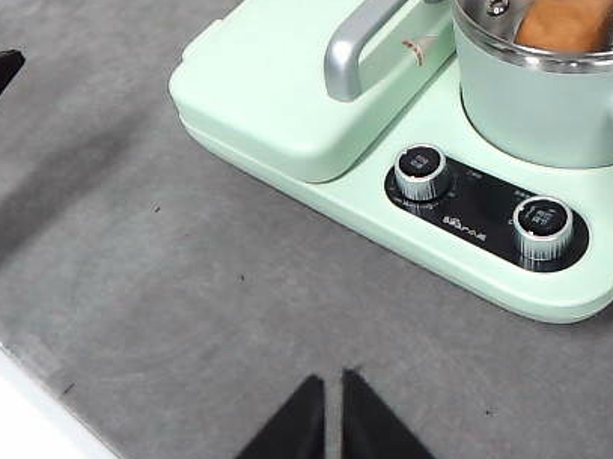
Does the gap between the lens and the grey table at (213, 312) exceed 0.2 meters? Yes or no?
yes
